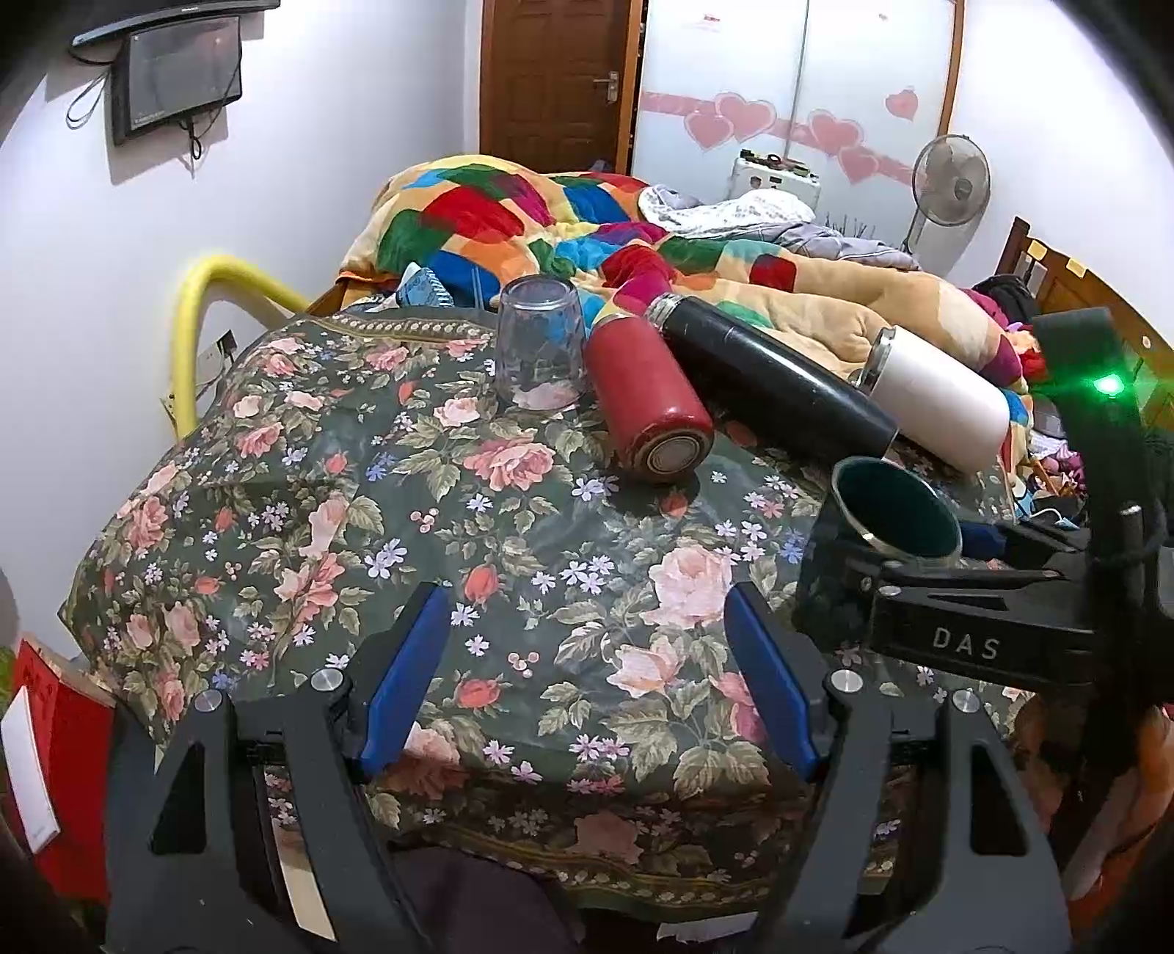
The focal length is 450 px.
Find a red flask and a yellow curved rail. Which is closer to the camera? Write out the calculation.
Red flask: at (658, 422), depth ≈ 24.8 cm
Yellow curved rail: at (226, 269), depth ≈ 84.2 cm
Depths: 24.8 < 84.2
Closer to the camera: red flask
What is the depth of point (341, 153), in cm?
120.4
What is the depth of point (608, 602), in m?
0.235
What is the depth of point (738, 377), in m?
0.301
